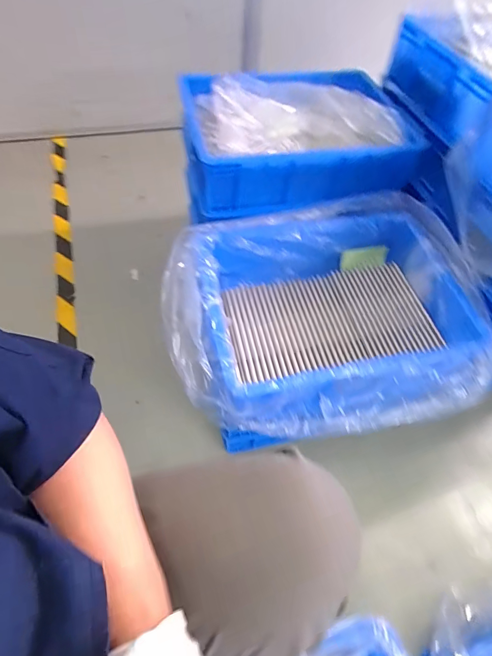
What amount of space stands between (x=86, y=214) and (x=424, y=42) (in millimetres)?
1091

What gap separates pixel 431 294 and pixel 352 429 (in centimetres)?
28.6

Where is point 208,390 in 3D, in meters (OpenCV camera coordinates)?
(-0.052, 0.087, 0.495)

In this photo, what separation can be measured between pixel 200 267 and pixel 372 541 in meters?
0.609

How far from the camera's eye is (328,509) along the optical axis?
1.023 ft

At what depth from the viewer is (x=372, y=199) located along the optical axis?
66.0cm

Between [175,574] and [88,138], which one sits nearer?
[175,574]

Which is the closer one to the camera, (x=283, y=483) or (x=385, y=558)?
(x=283, y=483)

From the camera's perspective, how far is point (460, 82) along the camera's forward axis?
0.597 m

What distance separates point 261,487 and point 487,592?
546 mm

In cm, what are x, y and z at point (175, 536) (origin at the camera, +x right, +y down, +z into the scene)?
(-5.9, 17.5, 30.1)

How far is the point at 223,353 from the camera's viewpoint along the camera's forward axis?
486 millimetres

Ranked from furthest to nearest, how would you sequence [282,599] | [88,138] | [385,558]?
[88,138] > [385,558] > [282,599]

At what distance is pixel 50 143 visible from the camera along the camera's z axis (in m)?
1.317

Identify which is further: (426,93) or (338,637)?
(426,93)

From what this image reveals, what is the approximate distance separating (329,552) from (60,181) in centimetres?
133.1

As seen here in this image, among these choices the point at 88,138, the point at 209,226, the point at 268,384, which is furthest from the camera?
the point at 88,138

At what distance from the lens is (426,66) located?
0.668 metres

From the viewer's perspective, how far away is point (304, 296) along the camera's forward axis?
645 mm

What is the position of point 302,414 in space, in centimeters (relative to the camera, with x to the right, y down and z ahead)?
(8.4, 12.8, 52.8)

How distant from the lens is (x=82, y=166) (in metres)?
1.222

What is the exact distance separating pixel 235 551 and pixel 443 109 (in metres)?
0.770

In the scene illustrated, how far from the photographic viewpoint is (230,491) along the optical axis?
0.322 meters
